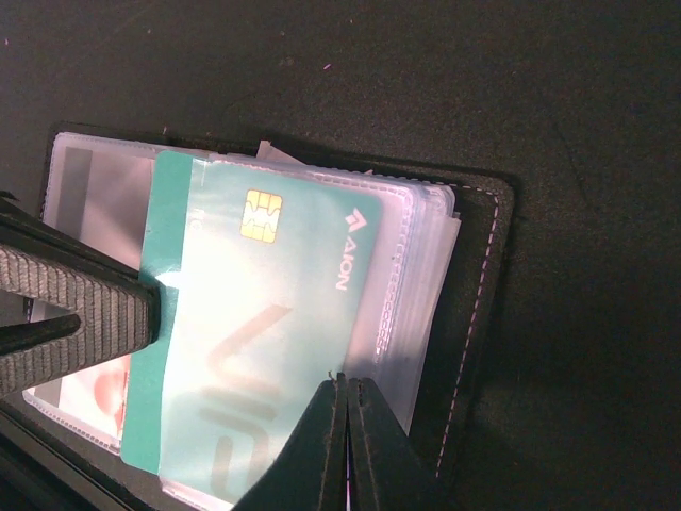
### the teal credit card at (266, 298) or the surface at (193, 71) nearer to camera
teal credit card at (266, 298)

### Find the distance between the surface at (551, 378) and the camera. I need it in mm. Number only.
89

### How far is the surface at (181, 78) beyond the surface at (353, 68) as seen from the camera, in mm? Number only.
22

### Depth-wise, which is further back, the surface at (306, 450) or the surface at (69, 18)?
surface at (69, 18)

### Estimate the distance from the camera to the surface at (288, 401). I need it in mm. Number only.
103

### distance from the surface at (306, 450) to the teal credit card at (266, 298), in mm? Number only.
45

